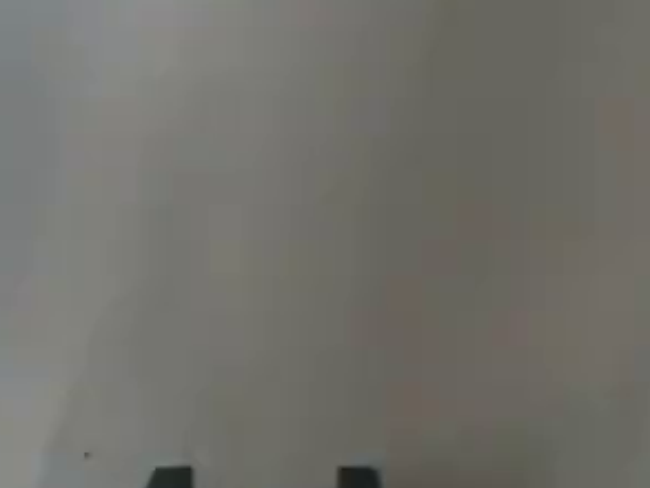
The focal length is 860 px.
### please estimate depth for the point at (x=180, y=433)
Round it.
That's 30 cm.

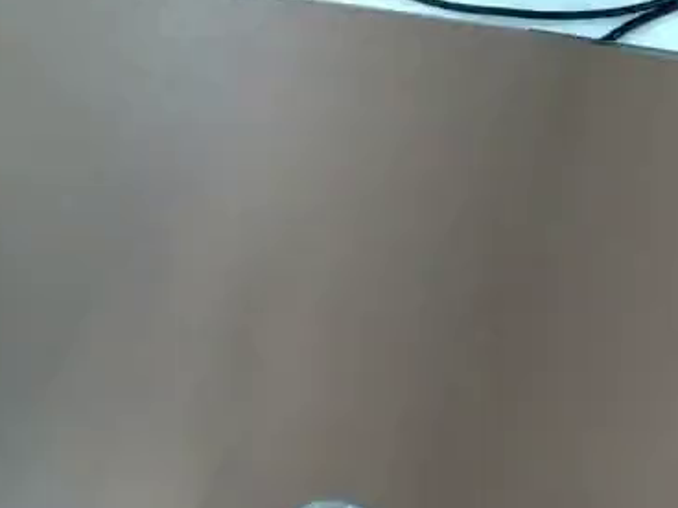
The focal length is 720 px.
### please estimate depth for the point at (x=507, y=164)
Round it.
That's 37 cm.

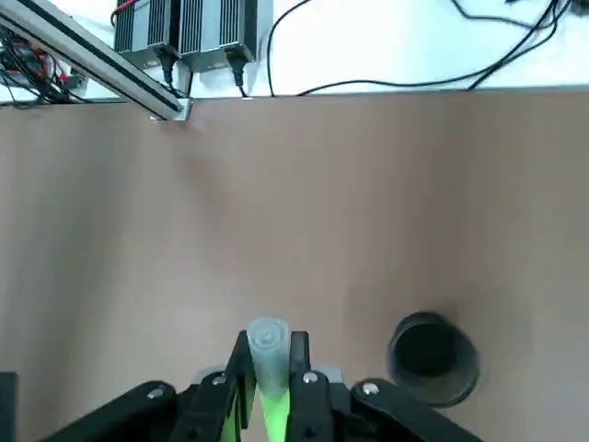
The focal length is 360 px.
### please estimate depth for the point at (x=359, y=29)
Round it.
That's 55 cm.

